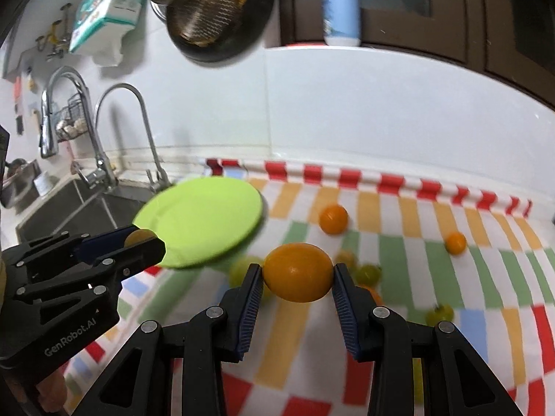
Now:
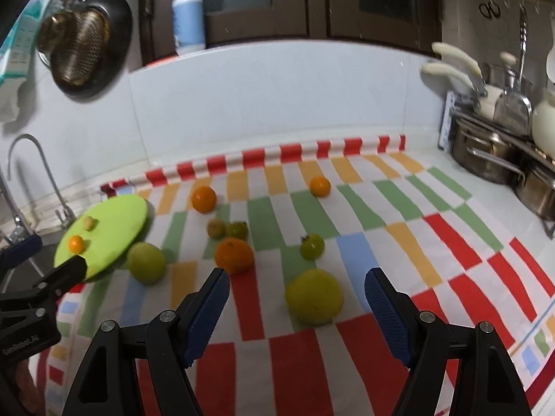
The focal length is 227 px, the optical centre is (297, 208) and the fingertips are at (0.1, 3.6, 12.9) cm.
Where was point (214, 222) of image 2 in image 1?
[344, 253]
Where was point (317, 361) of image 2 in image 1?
out of view
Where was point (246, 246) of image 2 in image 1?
[373, 294]
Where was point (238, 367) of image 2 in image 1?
out of view
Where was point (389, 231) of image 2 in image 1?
[504, 315]
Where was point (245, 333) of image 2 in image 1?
[347, 396]
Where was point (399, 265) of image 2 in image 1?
[502, 355]
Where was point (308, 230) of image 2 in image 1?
[437, 294]
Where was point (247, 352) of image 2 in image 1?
out of view
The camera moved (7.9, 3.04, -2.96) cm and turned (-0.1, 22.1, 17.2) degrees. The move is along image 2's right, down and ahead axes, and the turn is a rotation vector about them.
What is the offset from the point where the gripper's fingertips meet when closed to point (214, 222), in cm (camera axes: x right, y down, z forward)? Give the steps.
In image 1: (344, 253)
Lens distortion: too large to triangulate
Depth ≈ 28.1 cm
Right of the camera ≈ -10.7 cm
Down from the camera ≈ 1.8 cm
From the fingertips = (right, down, depth) - fingertips = (-10.7, 1.8, 28.1) - (0.1, 3.6, 12.9) = (-10.8, -1.8, 15.2) cm
Is that point where the fingertips would close? no
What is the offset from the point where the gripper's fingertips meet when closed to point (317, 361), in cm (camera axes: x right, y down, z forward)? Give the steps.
In image 1: out of view, so can't triangulate
Depth ≈ 16.0 cm
Right of the camera ≈ 1.8 cm
Down from the camera ≈ 12.9 cm
From the fingertips = (right, down, depth) - fingertips = (1.8, 12.9, 16.0) - (0.1, 3.6, 12.9) = (1.7, 9.3, 3.1) cm
Is that point where the fingertips would close? no
